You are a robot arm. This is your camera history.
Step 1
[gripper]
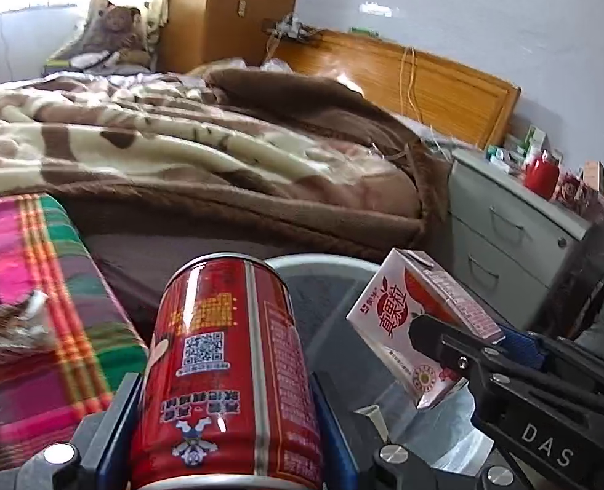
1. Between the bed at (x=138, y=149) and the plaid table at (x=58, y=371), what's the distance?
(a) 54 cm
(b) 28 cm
(a) 54 cm
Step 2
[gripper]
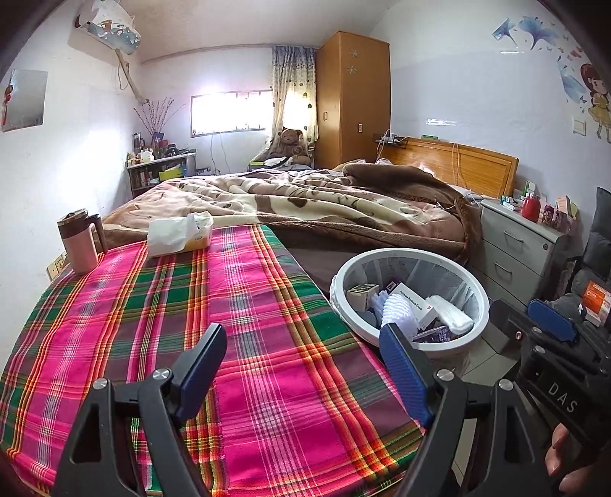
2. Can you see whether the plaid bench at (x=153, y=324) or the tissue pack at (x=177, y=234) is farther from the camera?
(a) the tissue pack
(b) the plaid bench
(a) the tissue pack
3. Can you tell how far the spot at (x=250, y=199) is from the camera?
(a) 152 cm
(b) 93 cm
(b) 93 cm
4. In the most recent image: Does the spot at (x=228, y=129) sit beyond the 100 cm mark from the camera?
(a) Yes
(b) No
(a) Yes
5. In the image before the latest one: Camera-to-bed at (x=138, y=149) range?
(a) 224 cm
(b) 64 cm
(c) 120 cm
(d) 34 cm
(b) 64 cm
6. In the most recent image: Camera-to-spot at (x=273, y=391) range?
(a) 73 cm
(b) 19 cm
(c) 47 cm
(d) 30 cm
(b) 19 cm
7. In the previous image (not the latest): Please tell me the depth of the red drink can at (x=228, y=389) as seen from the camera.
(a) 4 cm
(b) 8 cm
(b) 8 cm
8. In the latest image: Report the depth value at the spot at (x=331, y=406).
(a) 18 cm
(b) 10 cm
(a) 18 cm
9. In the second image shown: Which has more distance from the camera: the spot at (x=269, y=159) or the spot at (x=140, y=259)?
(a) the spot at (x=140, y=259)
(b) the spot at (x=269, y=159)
(b) the spot at (x=269, y=159)
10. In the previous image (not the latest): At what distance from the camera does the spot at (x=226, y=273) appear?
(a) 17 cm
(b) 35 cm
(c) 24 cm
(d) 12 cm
(d) 12 cm
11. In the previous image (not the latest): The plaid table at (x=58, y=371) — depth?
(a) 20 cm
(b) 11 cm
(a) 20 cm
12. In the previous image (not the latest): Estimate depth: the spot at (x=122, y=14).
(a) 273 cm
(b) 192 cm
(b) 192 cm
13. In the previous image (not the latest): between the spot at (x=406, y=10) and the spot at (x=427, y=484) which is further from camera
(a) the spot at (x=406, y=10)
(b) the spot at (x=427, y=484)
(a) the spot at (x=406, y=10)
